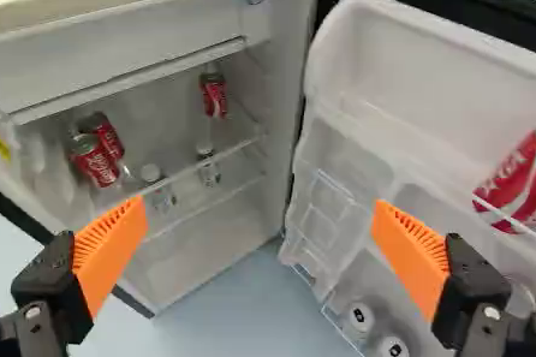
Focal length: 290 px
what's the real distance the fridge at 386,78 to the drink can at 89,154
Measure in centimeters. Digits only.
49.4
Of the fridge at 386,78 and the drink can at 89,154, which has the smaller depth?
fridge
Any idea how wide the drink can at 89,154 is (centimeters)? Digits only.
5.9
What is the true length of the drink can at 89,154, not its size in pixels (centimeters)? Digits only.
11.2
